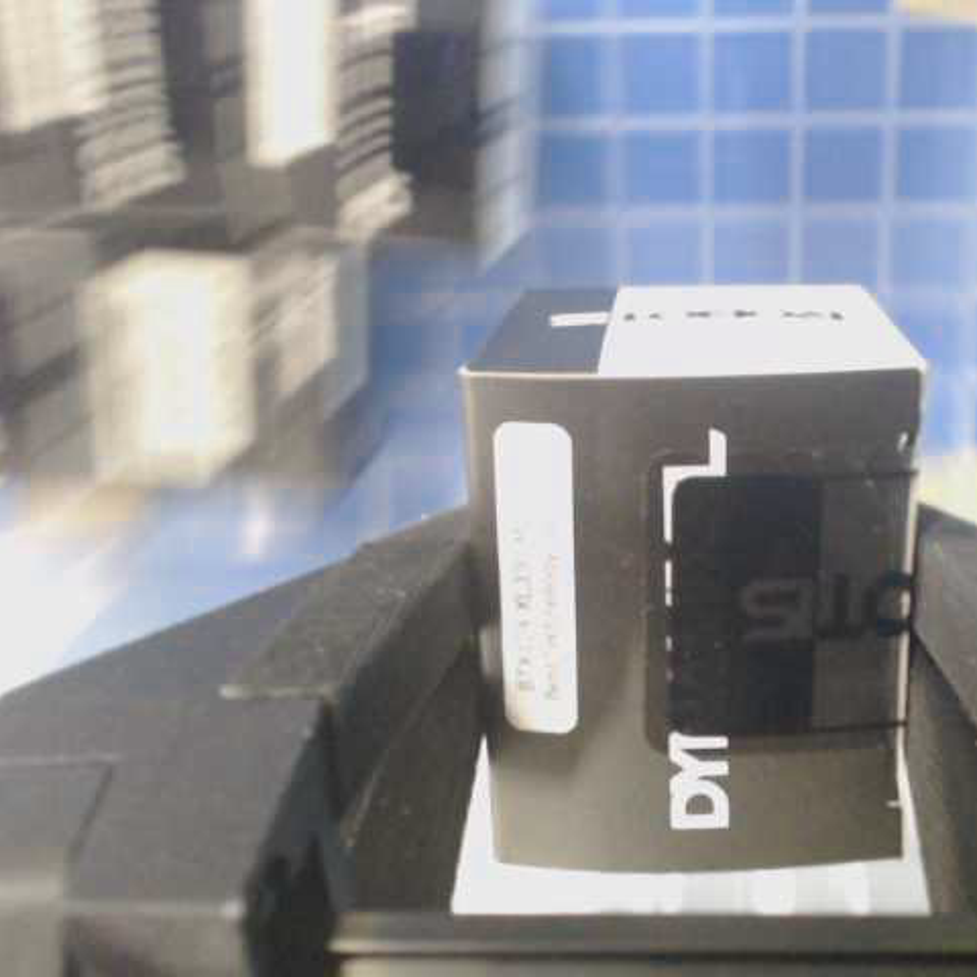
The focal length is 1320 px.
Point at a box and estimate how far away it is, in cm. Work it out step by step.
Location: (693, 452)
Edges: (477, 579), (908, 579)
Apparent span = 908 - 477 = 431 px
Physical span ≈ 4.3 cm
Depth = focal length * physical span / apparent span = 1320 * 4.3 / 431 = 13.2 cm
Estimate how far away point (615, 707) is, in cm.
13.5
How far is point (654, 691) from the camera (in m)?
0.134
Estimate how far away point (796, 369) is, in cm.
12.4
